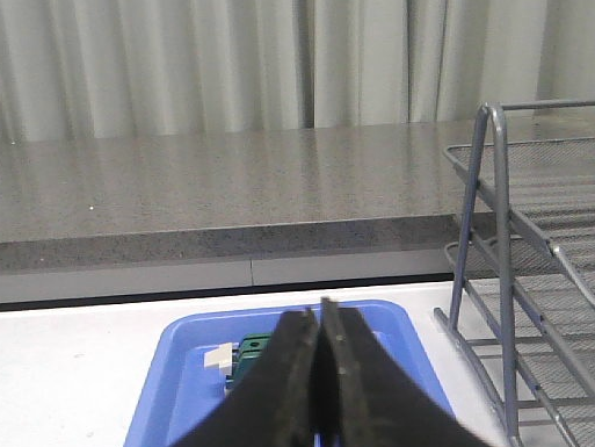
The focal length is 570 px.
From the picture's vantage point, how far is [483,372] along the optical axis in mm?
518

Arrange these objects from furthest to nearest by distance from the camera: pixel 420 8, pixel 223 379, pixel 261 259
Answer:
1. pixel 420 8
2. pixel 261 259
3. pixel 223 379

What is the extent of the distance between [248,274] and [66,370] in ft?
0.78

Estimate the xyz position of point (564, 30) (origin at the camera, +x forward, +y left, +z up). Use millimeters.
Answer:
(1224, -582, 420)

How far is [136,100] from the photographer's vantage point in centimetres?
123.4

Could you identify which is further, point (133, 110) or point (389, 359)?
point (133, 110)

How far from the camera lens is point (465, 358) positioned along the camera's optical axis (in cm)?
58.3

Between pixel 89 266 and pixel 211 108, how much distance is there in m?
0.60

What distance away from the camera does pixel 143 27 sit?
1157 mm

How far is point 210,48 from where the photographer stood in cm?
117.9

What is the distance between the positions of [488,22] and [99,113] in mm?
852

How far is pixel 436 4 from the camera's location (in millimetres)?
1143

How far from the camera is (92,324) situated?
0.69m

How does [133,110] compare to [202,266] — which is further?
[133,110]

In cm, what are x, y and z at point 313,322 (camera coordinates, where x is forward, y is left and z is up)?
(11.5, -0.3, -2.0)

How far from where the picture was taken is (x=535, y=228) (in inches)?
15.56

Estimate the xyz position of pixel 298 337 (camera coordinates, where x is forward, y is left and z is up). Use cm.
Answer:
(10.6, 0.0, -2.1)

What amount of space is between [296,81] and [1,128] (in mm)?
642

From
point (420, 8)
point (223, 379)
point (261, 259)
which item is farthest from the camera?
point (420, 8)

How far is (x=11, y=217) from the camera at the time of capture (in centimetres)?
78.2

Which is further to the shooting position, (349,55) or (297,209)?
(349,55)

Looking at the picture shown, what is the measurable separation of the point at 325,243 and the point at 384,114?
595 mm

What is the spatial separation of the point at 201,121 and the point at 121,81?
0.18 metres
